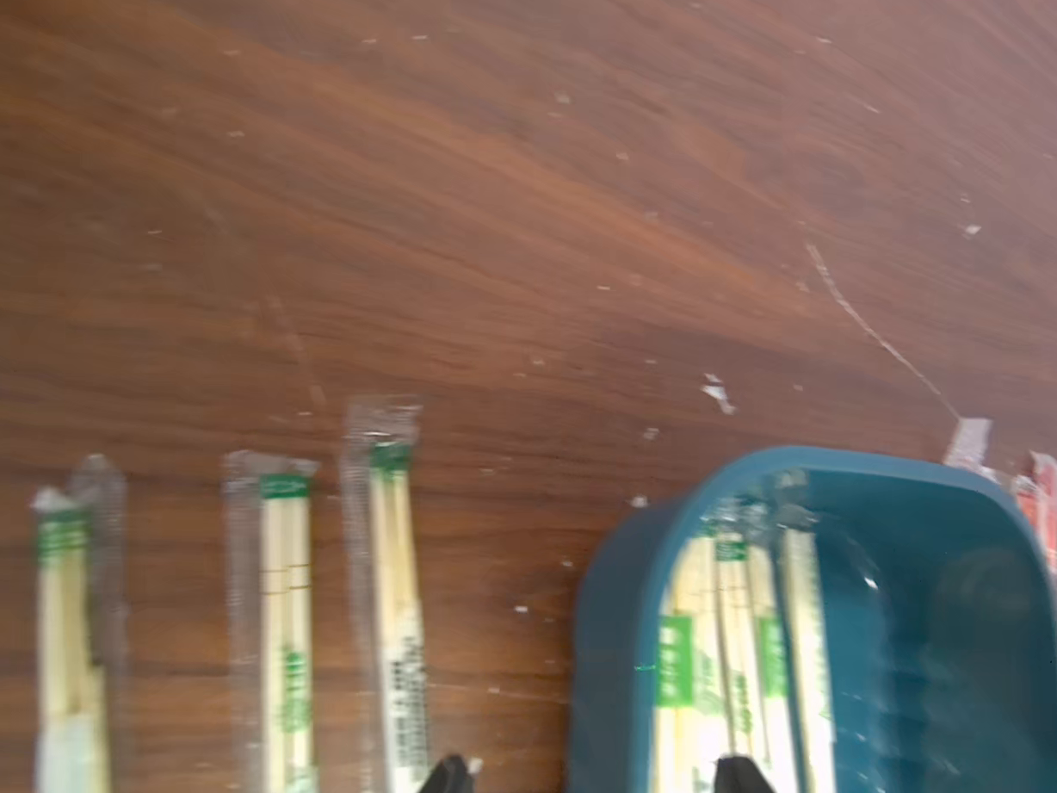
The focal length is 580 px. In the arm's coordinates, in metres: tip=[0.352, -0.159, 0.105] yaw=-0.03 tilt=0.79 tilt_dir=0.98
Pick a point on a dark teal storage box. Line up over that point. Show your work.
Dark teal storage box: at (942, 606)
Going straight down, the gripper lands at: (452, 669)
Error right in the picture: about 0.178 m
Error up in the picture: about 0.011 m
Picture right, in the arm's axes = (cos(yaw), sin(yaw)) = (cos(-0.03), sin(-0.03)) = (1.000, -0.030)
Picture up, in the arm's axes = (-sin(yaw), cos(yaw)) = (0.030, 1.000)
Move = error right * picture right + error up * picture up = 0.178 * (1.000, -0.030) + 0.011 * (0.030, 1.000) = (0.178, 0.006) m
New position = tip + move = (0.352, -0.159) + (0.178, 0.006) = (0.530, -0.153) m
Distance to move = sqrt(0.178^2 + 0.006^2) = 0.178 m
Lined up to begin with (within 0.02 m)? 0.178 >= 0.02, so no
